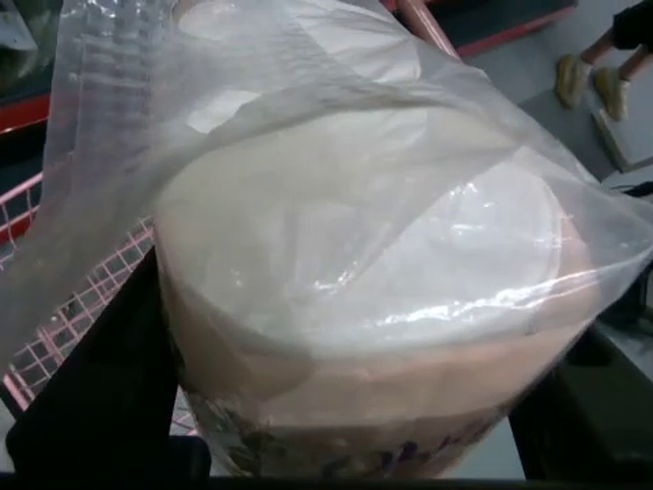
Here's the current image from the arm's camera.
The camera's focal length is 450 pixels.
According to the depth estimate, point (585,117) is 2.01 meters from the camera.
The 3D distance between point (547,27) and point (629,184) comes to 0.74 meters.
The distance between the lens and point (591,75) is 2.04 meters.
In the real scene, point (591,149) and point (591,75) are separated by 0.34 meters, point to point.
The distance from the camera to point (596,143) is 2.01 meters.
